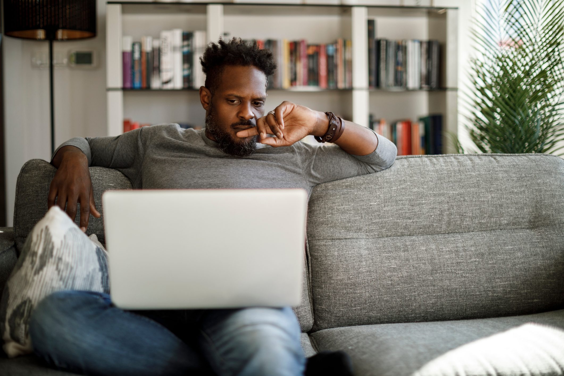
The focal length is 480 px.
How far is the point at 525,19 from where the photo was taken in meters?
2.46

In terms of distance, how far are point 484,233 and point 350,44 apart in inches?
70.2

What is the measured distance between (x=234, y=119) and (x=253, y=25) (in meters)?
1.69

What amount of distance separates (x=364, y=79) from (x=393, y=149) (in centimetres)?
147

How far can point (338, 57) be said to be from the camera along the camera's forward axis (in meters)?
2.93

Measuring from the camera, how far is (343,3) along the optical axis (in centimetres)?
291

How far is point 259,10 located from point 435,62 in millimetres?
1148

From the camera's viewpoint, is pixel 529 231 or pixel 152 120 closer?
pixel 529 231

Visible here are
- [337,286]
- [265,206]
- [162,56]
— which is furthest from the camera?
[162,56]

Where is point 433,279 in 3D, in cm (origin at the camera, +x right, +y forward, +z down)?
(44, 139, 27)

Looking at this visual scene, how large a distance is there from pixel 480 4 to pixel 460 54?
1.14 ft

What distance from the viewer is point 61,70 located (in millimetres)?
2975

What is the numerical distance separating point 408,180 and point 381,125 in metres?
1.56

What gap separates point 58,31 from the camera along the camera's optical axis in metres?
2.71

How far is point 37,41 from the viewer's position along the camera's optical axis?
9.58 feet

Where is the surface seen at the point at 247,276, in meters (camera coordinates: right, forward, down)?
(-0.06, 0.87, 0.16)

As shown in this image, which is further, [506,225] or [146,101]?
[146,101]

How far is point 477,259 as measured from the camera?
1418 mm

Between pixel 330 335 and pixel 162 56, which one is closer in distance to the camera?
pixel 330 335

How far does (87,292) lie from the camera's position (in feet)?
3.31

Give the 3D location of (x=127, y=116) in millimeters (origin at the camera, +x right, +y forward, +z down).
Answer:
(-993, 3062, -457)

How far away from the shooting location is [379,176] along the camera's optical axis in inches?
59.0

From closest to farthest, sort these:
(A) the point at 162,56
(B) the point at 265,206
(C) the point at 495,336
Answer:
(B) the point at 265,206 < (C) the point at 495,336 < (A) the point at 162,56
